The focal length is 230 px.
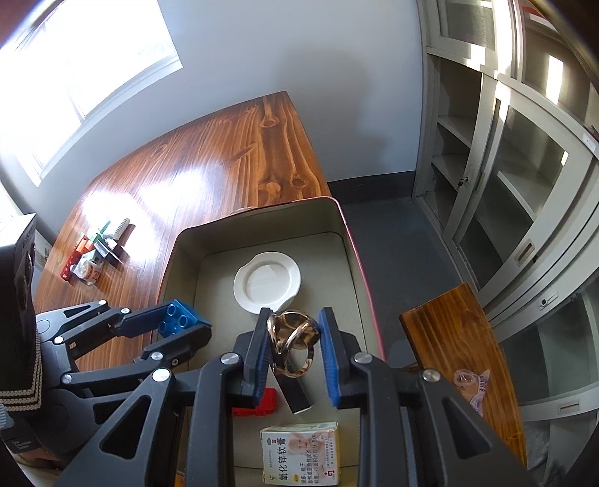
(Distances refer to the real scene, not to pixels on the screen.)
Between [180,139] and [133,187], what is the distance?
220 millimetres

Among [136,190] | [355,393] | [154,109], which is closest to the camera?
[355,393]

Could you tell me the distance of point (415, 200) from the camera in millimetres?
1186

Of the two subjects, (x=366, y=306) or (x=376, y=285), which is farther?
(x=376, y=285)

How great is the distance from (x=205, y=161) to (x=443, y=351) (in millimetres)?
660

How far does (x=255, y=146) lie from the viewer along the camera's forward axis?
16.45 inches

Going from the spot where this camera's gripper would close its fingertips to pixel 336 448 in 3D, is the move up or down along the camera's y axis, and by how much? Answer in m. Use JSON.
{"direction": "down", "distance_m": 0.084}

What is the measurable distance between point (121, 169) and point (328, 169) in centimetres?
90.2

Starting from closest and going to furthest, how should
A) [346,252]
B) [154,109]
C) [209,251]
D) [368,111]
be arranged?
[346,252] → [209,251] → [154,109] → [368,111]

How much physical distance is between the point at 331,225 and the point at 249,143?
0.31 meters

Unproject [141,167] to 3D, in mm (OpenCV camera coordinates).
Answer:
(-465, -265, 542)

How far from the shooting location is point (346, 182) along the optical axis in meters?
1.13

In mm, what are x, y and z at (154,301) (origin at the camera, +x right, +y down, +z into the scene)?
(-182, 59, 254)

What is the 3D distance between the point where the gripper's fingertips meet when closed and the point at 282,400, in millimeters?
95

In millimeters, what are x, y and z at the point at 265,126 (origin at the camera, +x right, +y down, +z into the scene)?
(-69, -302, 473)

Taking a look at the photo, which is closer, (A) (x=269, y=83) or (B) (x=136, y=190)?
(B) (x=136, y=190)

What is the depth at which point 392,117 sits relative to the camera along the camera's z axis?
82.3cm

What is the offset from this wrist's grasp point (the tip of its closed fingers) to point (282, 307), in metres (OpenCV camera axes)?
(-0.013, 0.008, 0.068)

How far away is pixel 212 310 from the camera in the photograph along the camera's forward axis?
0.23 m

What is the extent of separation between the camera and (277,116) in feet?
1.64

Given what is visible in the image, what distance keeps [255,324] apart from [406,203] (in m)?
1.24

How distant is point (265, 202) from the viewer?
31.1 cm

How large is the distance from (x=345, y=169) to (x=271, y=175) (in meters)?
0.82

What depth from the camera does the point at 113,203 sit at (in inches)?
18.21

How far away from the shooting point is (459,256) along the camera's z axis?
0.87 m

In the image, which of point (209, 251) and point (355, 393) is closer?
point (355, 393)

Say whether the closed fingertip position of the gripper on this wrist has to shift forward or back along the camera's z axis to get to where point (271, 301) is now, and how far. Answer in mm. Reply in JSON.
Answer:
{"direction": "forward", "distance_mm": 72}
